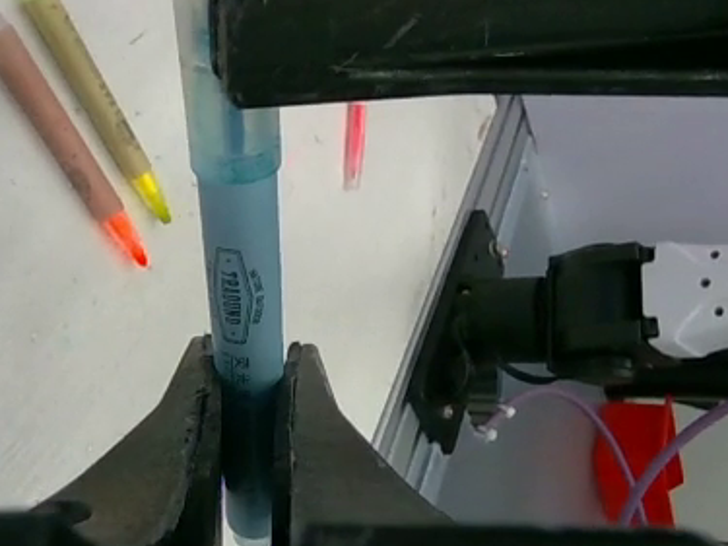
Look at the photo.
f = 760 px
Q1. Depth to the point at 51,317, please. Use inches. No need to be exact. Reply in plain English.
A1. Looking through the camera, the point at 51,317 is about 10 in away.

Q2. How far from the camera would you say the blue pen @ 241,276 is in inches? No need to be exact. Reply in plain English.
A2. Relative to the camera, the blue pen @ 241,276 sits at a depth of 4 in.

Q3. Which of the point at 387,374 and the point at 212,473 is the camera farther from? Reply in plain English.
A3. When the point at 387,374 and the point at 212,473 are compared by camera distance, the farther is the point at 387,374.

Q4. From this vantage point, how far off is the point at 406,102 in inches? No need to be exact. Reply in plain English.
A4. From the lens, the point at 406,102 is about 21 in away.

Q5. For this photo, is the point at 466,430 or the point at 26,127 closer to the camera? Reply in plain English.
A5. Of the point at 26,127 and the point at 466,430, the one nearer the lens is the point at 26,127.

Q6. Work out how far the point at 117,162 is from the camera's viewpoint. Use inches. No need to be exact. Reply in plain English.
A6. Measured from the camera, the point at 117,162 is 11 in away.

Q7. How far do you reckon the blue pen @ 241,276 is from the point at 466,430 in inches? No need to be exact. Reply in plain English.
A7. The straight-line distance between the blue pen @ 241,276 and the point at 466,430 is 20 in.

Q8. How far from the point at 387,374 is the point at 51,317 in inches? No need to be exact. Reply in plain English.
A8. The distance of the point at 51,317 from the point at 387,374 is about 10 in.

